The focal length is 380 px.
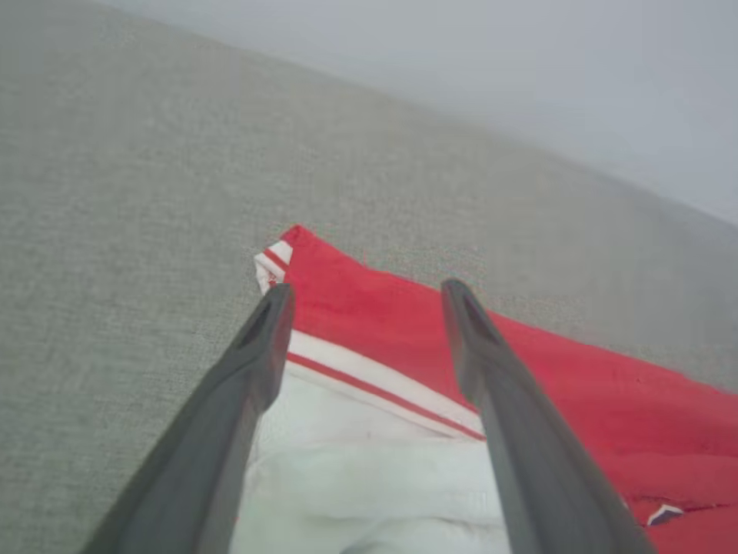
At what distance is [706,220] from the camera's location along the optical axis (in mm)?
459

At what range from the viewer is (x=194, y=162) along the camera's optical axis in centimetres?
23.3

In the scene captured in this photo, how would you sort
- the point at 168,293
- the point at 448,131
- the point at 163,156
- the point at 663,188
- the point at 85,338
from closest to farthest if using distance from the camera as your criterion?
1. the point at 85,338
2. the point at 168,293
3. the point at 163,156
4. the point at 448,131
5. the point at 663,188

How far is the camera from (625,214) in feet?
1.239

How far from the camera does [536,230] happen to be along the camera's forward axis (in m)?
0.303

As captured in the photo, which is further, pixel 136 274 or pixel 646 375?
pixel 646 375

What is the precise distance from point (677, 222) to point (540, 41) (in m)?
0.292

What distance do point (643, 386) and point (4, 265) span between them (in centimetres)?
36.8

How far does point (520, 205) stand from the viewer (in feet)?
1.040

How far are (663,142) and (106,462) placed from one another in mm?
800

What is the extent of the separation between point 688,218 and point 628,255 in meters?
0.199

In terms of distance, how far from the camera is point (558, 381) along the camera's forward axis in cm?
23.3

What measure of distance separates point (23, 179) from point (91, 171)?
0.100 ft

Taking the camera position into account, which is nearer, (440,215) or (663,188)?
(440,215)

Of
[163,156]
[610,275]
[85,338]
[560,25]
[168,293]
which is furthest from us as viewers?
[560,25]

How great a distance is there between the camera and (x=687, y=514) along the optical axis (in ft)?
0.723

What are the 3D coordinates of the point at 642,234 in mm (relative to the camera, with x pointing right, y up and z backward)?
(275, 43, -362)

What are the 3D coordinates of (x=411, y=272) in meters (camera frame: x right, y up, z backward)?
(0.027, 0.003, -0.235)

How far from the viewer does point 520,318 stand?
243 mm

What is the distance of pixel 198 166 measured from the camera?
23.3cm

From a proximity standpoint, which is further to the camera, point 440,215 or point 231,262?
point 440,215

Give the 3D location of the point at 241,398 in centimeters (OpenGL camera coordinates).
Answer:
(-2.4, -2.2, -7.1)

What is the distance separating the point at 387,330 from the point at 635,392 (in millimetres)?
181
